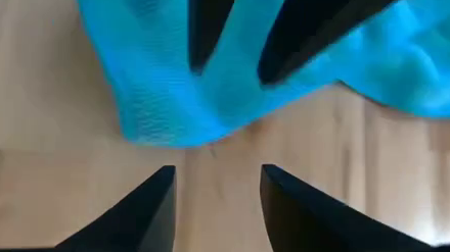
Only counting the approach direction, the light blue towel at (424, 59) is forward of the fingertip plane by 8 centimeters.
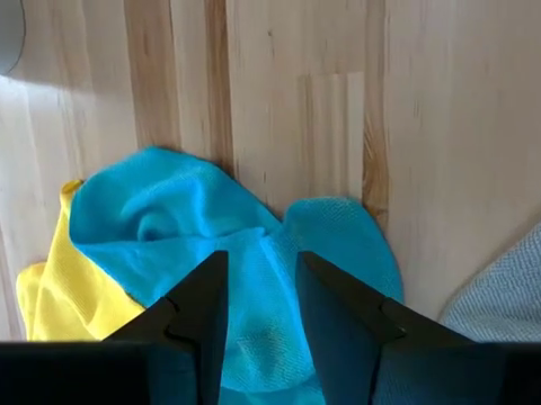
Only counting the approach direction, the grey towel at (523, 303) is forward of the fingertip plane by 6 centimeters.
